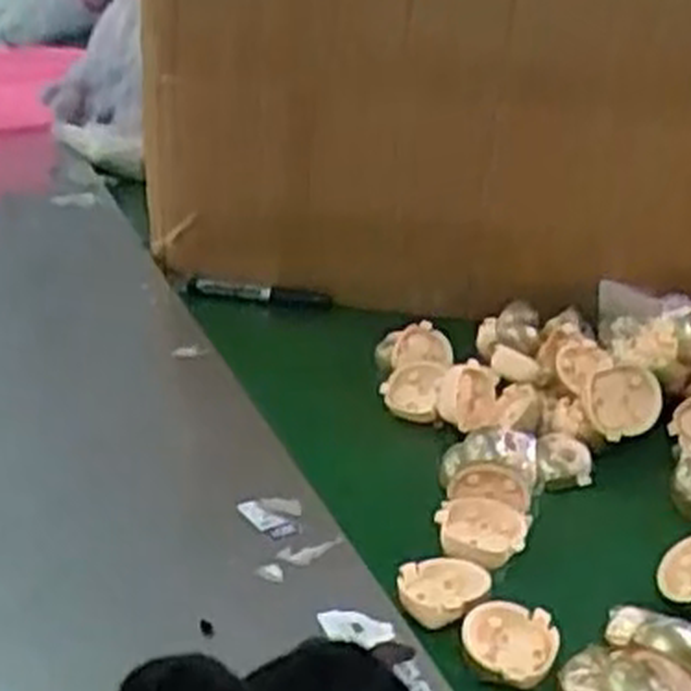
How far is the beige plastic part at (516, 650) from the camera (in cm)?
54.7
